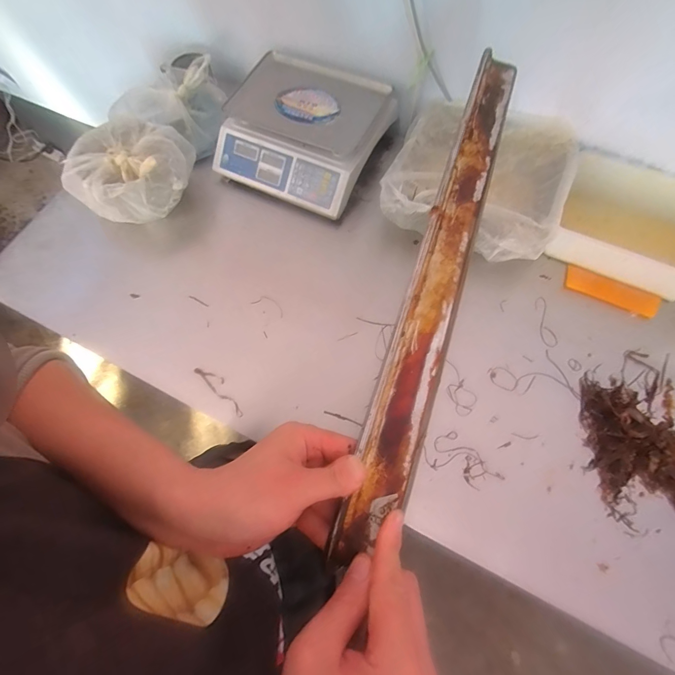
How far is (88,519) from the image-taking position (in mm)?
249

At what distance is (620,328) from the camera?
2.431ft

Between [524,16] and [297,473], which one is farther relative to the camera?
[524,16]

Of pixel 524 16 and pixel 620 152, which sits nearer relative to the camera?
pixel 524 16

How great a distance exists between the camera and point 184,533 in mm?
252

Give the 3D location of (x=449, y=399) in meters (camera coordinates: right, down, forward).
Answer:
(0.209, 0.115, 0.699)

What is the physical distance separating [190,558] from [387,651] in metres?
0.164

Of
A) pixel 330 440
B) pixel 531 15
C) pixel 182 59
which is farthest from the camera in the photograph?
pixel 182 59

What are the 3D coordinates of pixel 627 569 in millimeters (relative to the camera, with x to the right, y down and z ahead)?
(454, 364, 588)

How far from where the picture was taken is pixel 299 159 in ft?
2.723

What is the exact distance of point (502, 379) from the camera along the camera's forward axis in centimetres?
71.1

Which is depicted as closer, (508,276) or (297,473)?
(297,473)

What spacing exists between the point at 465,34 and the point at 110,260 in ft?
2.989

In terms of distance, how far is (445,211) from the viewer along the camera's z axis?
1.218ft

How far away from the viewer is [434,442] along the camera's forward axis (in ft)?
2.200

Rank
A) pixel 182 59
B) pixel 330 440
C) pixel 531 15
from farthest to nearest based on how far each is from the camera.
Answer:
pixel 182 59 → pixel 531 15 → pixel 330 440

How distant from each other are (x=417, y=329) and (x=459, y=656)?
1.401 m

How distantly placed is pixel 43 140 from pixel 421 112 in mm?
2388

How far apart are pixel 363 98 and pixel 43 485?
0.906 metres

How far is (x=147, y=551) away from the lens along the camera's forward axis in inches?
10.11

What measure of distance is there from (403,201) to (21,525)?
0.726 meters

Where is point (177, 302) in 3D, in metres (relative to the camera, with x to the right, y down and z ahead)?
(-0.346, -0.075, 0.811)

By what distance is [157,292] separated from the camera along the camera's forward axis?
2.705ft
